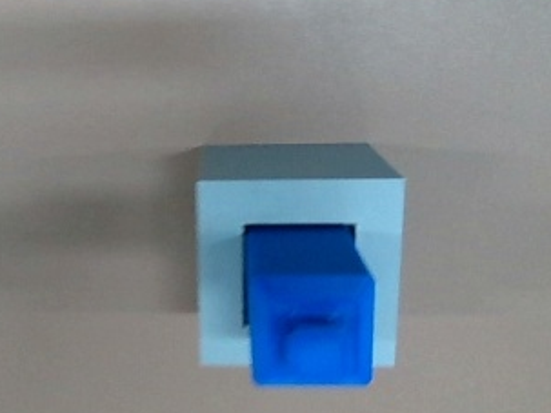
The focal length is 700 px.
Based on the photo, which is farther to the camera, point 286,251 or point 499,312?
point 499,312

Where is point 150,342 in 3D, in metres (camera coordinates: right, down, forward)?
(-0.075, 0.081, 0.415)

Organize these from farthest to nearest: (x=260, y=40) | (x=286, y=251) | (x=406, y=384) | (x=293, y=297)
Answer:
(x=406, y=384) → (x=260, y=40) → (x=286, y=251) → (x=293, y=297)

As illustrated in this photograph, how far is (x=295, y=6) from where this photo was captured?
36.9 cm

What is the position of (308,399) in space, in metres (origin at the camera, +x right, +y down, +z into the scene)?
(0.018, 0.115, 0.432)

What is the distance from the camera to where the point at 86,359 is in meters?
0.41

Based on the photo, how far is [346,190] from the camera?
316 millimetres

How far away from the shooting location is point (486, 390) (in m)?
0.44

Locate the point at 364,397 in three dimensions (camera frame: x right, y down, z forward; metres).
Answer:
(0.051, 0.113, 0.433)

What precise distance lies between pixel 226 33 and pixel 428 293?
0.19 meters

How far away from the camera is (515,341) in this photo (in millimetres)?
429

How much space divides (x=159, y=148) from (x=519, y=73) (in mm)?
195

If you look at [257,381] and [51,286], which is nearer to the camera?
[257,381]

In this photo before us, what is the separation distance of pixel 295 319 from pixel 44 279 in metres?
0.19

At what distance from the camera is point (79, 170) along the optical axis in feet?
1.26

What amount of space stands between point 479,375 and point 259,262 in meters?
0.21

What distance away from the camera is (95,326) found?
41.0cm

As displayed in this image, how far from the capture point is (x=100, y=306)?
0.41 m

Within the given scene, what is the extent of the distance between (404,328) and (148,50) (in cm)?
21.6

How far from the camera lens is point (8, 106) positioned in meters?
0.37

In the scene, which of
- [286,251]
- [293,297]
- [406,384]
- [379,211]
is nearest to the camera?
[293,297]

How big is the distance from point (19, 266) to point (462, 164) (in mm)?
257

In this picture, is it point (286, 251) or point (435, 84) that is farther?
point (435, 84)
